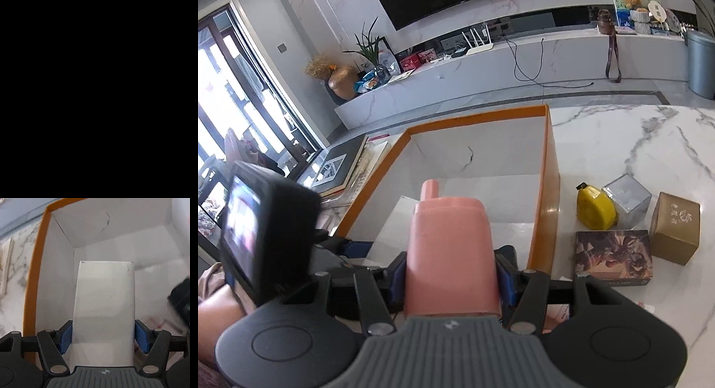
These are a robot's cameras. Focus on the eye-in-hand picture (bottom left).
Q1. Distance of pixel column 180, row 276 relative to the long white rectangular box located at column 104, row 301 (cm)?
A1. 15.3 cm

Q2. Which is nearer to the camera, would you say: the long white rectangular box located at column 104, row 301 or pixel column 160, row 331?
A2. pixel column 160, row 331

Q3. Less than 360 cm between the lens and pixel column 3, row 234?
A3. yep

